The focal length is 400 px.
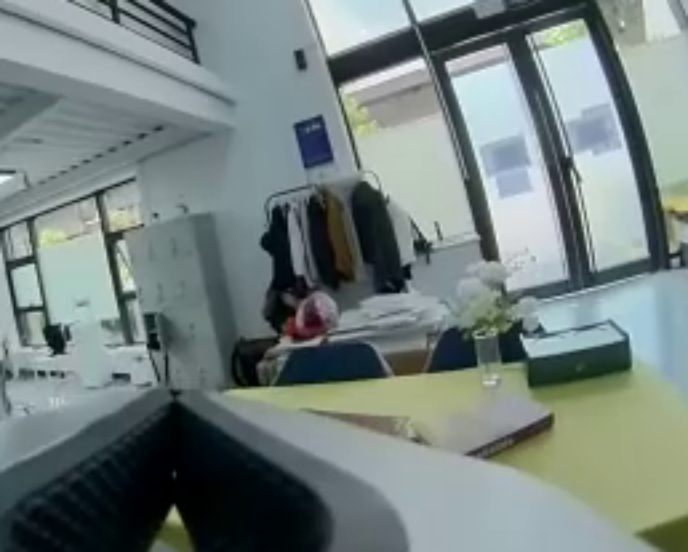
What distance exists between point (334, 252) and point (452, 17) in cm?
246.9

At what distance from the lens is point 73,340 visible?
425.4 centimetres

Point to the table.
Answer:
[614,473]

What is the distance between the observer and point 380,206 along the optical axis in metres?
3.357

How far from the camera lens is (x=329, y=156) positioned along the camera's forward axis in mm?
3697

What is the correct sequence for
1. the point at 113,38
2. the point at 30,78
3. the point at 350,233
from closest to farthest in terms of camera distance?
the point at 30,78, the point at 113,38, the point at 350,233

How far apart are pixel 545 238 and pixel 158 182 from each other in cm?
393.2

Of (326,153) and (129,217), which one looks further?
(129,217)

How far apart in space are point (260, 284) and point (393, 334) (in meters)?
1.737

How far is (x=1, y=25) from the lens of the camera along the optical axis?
121.0cm

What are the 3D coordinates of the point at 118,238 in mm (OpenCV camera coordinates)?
(-2811, -410, 4545)

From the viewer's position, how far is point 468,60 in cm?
361.4

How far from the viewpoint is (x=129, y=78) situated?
2190 millimetres

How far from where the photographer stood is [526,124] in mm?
3653

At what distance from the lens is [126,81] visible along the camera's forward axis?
216.8 cm

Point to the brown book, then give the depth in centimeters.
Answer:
(468, 428), 85.2 centimeters

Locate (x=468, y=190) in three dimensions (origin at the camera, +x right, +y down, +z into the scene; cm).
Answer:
(115.0, -73.9, 380.9)

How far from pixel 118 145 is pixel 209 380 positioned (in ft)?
9.279

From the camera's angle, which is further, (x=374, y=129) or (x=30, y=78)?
(x=374, y=129)
